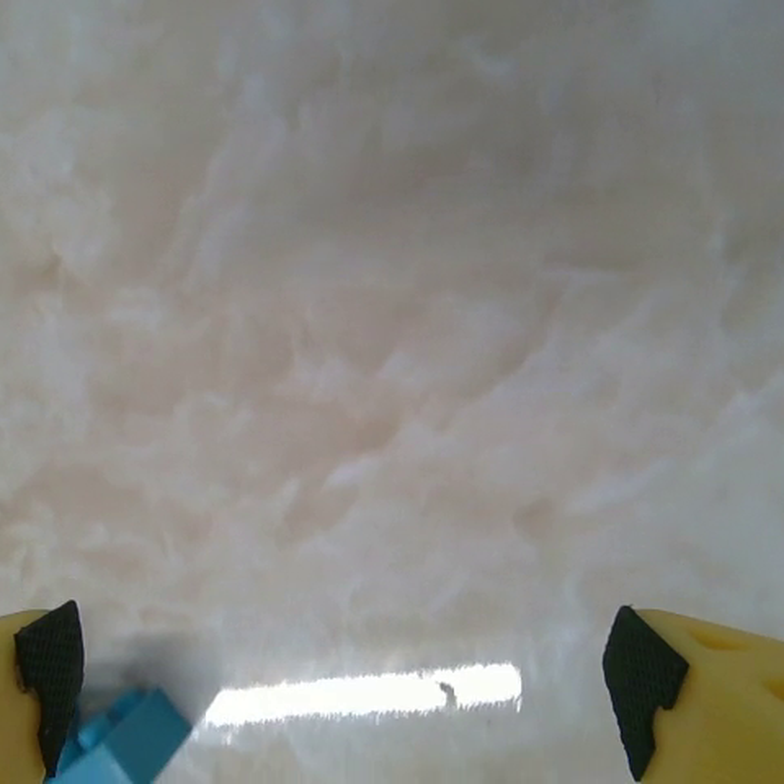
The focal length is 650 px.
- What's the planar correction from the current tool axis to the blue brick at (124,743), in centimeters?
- 6.3 cm left, 10.0 cm down
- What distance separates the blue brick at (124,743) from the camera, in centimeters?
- 18.7 cm
